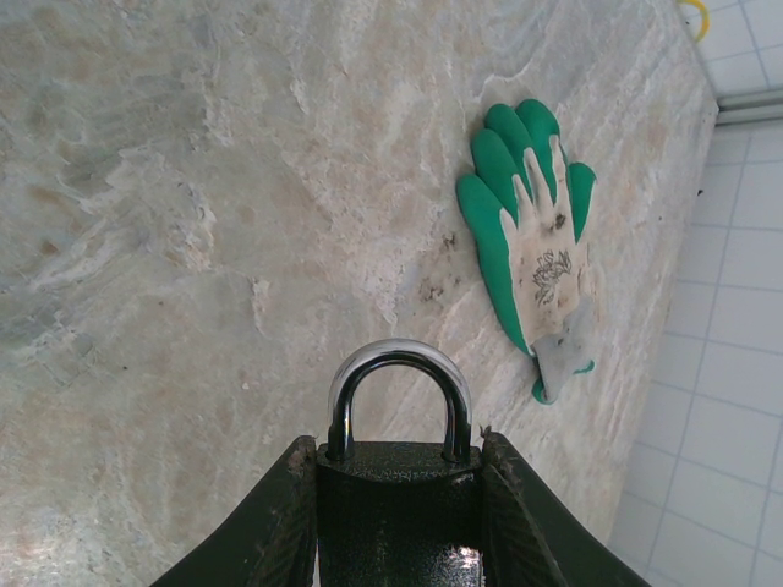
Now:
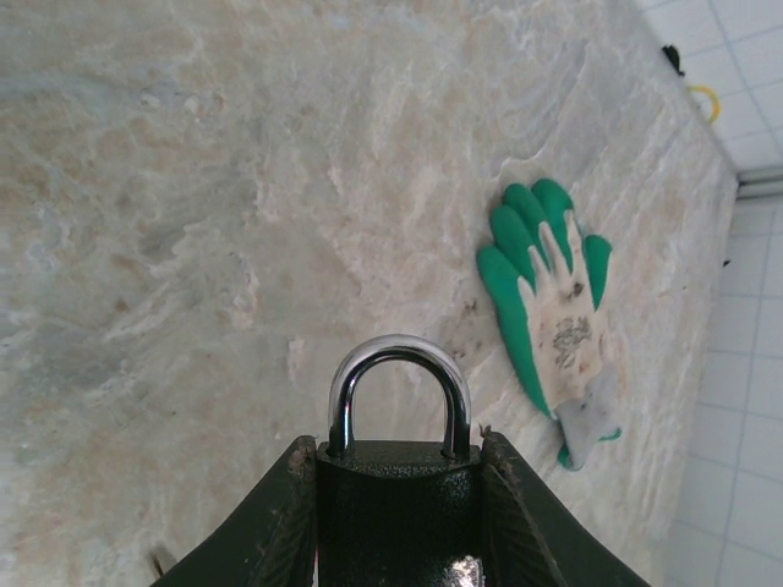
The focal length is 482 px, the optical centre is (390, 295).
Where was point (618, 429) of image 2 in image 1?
[591, 362]
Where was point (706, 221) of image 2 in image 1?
[685, 149]
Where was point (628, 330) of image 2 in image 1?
[604, 263]
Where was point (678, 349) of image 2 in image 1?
[650, 280]
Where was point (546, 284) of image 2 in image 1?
[528, 216]
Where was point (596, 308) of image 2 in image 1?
[577, 241]
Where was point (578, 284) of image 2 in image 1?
[560, 215]
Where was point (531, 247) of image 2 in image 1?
[515, 176]
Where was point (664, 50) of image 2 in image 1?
out of view
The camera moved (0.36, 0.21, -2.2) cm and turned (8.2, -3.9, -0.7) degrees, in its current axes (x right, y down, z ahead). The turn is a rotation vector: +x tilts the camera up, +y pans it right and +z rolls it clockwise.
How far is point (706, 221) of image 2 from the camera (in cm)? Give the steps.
In image 1: (685, 149)
Lens distortion: small
With the camera's turn undone = (685, 149) rotated by (-8.2, 3.9, 0.7) degrees = (723, 221)
Parallax in x = 723 − 706 = 17 px
Pixels from centre = 723 − 390 = 333 px
Depth = (focal length × move right − pixels from centre × move ahead) / parallax = (482 × 0.36 − 333 × (-2.2)) / 17 = (173.52 − (-732.6)) / 17 = 906.12 / 17 = 53.3 cm
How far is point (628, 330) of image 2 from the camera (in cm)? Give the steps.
In image 1: (604, 263)
Lens distortion: small
With the camera's turn undone = (604, 263) rotated by (-8.2, 3.9, 0.7) degrees = (645, 335)
Parallax in x = 645 − 628 = 17 px
Pixels from centre = 645 − 390 = 255 px
Depth = (focal length × move right − pixels from centre × move ahead) / parallax = (482 × 0.36 − 255 × (-2.2)) / 17 = (173.52 − (-561)) / 17 = 734.52 / 17 = 43.2 cm
